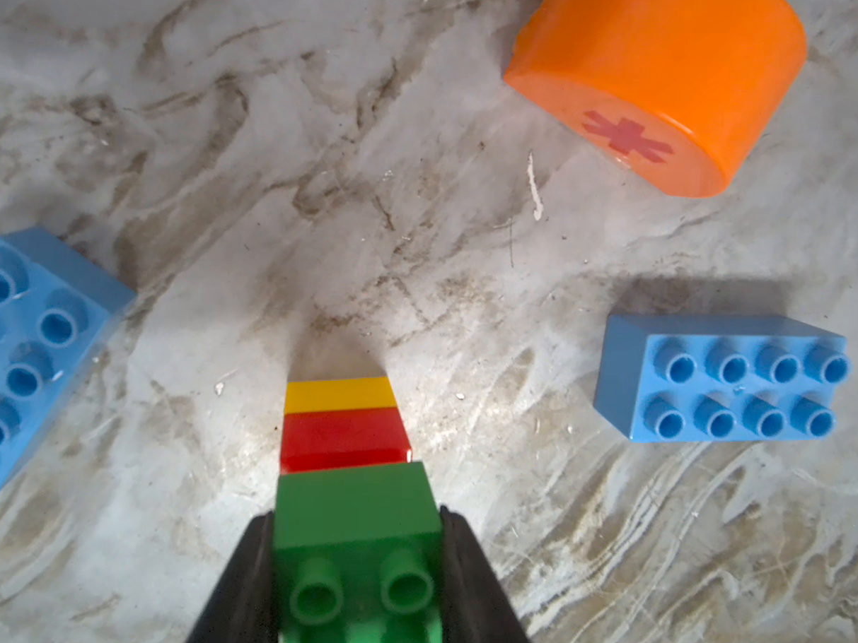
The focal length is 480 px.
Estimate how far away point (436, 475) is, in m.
0.16
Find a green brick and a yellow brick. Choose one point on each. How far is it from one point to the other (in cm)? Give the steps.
Green brick: at (356, 520), depth ≈ 8.9 cm
Yellow brick: at (322, 396), depth ≈ 13.8 cm
Offset in the image plane ≈ 1.4 cm
Depth offset = 13.8 − 8.9 = 4.9 cm
Distance = √(offset in the image plane² + depth offset²) = √(1.4² + 4.9²) = 5.1 cm
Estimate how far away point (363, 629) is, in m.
0.09
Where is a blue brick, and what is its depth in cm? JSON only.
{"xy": [25, 328], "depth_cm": 11.9}
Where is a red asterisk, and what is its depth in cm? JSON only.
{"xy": [624, 137], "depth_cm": 12.5}
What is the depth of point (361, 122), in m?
0.13
